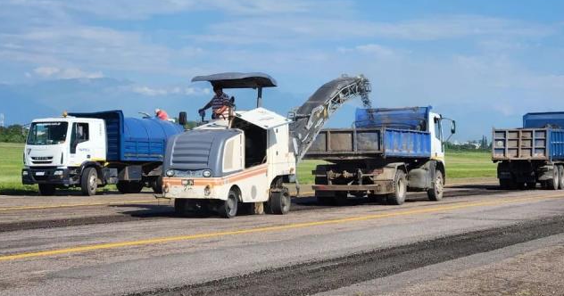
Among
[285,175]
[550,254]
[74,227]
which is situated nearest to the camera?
[550,254]

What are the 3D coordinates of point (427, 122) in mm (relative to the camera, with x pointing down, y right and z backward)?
(-839, 4788, -27088)

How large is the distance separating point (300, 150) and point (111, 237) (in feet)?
35.8

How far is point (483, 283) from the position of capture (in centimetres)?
999

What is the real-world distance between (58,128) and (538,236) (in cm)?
1843

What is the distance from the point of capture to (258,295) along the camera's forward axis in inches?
359

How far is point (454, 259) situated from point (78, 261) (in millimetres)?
5390

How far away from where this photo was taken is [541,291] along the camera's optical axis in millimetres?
9508

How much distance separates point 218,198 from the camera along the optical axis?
18.3 metres

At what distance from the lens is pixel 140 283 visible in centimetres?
978

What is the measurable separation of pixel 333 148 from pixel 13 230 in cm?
1111

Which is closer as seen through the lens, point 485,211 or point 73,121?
point 485,211

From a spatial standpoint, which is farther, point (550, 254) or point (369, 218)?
point (369, 218)

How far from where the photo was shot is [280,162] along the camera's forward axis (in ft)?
67.1

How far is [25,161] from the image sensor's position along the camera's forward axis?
2889 centimetres

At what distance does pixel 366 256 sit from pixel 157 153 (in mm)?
20190

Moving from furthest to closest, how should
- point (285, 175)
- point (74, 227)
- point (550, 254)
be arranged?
point (285, 175) → point (74, 227) → point (550, 254)

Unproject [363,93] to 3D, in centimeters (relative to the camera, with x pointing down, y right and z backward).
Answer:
(-189, 281, -2829)

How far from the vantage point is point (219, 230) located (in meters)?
15.7

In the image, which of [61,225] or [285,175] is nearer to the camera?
[61,225]

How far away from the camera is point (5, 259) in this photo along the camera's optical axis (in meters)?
11.5

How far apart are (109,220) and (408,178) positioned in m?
11.1

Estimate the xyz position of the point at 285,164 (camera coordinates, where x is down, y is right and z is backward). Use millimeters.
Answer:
(414, 79, -20681)
